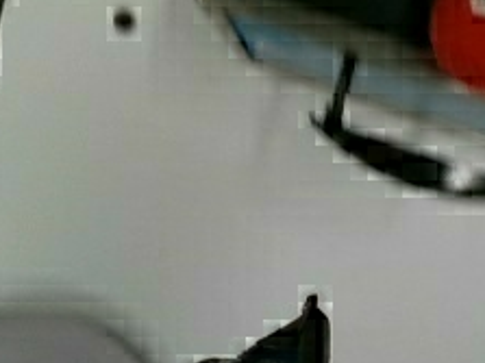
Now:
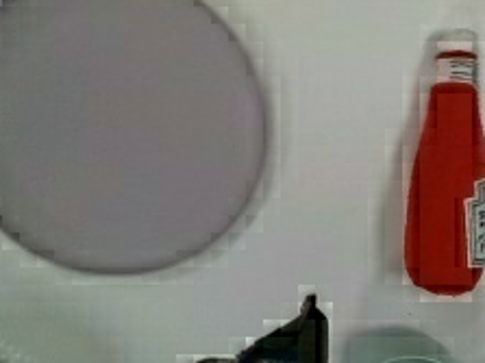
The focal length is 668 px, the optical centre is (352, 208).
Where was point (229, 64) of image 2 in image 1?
out of view
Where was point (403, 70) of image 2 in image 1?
out of view
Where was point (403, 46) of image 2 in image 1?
out of view
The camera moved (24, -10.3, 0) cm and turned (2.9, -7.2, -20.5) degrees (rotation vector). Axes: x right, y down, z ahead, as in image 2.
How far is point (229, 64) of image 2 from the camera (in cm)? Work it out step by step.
In image 1: out of view, so can't triangulate
Estimated depth ≈ 49.9 cm
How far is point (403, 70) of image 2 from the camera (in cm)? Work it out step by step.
In image 1: out of view, so can't triangulate
Estimated depth ≈ 51.4 cm
